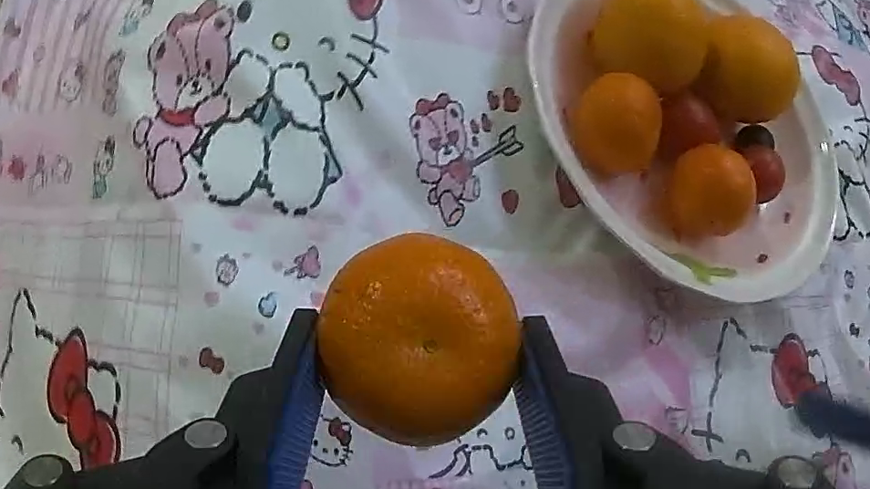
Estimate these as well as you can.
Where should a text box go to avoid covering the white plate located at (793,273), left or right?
left
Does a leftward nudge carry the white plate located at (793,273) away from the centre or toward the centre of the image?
toward the centre
